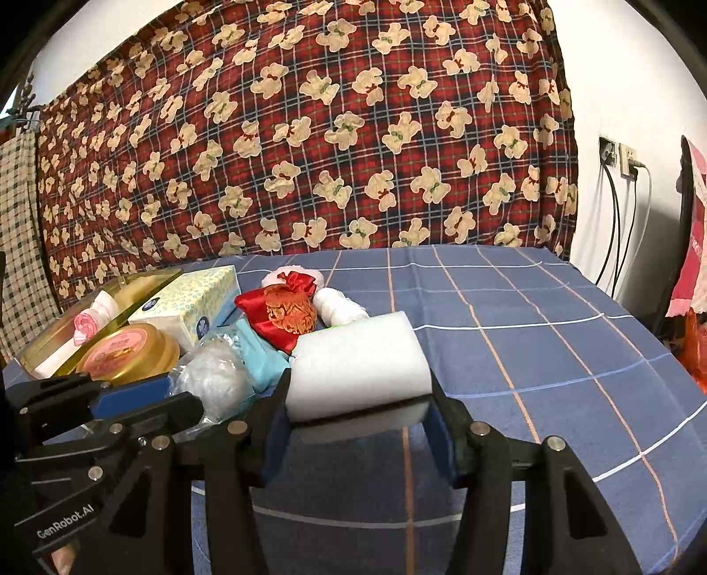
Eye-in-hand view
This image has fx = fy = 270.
Please compute the straight-line distance between the white sponge block at pixel column 364, row 364 and the blue checked cloth at pixel column 541, row 356.
A. 176.6 centimetres B. 85.2 centimetres C. 19.8 centimetres D. 41.1 centimetres
C
Let's figure out how wide the white sponge block at pixel column 364, row 364 is.
A. 1.8 centimetres B. 5.4 centimetres C. 3.1 centimetres
B
Say the depth of the blue checked cloth at pixel column 541, row 356.
A. 20.5 centimetres B. 10.3 centimetres
A
